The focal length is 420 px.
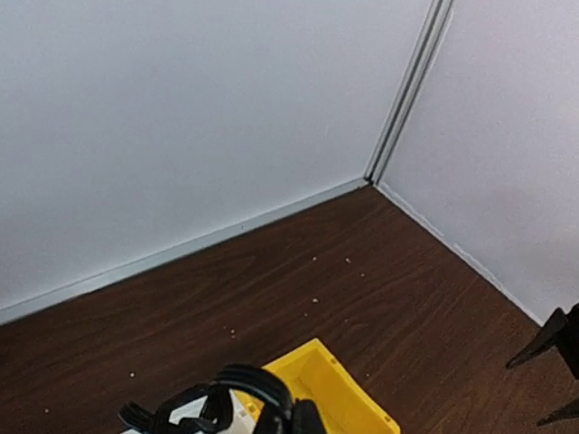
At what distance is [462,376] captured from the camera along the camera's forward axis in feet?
1.841

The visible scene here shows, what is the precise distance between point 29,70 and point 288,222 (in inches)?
19.32

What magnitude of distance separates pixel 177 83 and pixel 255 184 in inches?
10.05

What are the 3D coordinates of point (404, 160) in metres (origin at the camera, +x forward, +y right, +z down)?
(0.878, 0.245, -0.119)

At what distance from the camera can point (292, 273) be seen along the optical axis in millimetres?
645

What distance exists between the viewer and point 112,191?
0.489m

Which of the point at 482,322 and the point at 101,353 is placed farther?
the point at 482,322

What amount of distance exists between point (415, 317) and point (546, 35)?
20.47 inches

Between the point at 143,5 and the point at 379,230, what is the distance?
0.564 metres

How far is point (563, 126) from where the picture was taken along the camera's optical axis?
2.006 feet

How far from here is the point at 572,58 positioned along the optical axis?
0.562m

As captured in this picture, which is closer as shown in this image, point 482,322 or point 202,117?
point 202,117

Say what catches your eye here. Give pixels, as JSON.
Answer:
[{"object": "black cable", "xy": [201, 401]}]

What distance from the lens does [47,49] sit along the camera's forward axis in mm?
328

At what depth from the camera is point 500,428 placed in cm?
50.0

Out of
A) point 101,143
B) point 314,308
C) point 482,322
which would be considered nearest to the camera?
point 101,143

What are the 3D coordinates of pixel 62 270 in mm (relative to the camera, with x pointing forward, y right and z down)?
(503, -299, 73)

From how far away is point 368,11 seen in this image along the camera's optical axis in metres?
0.596
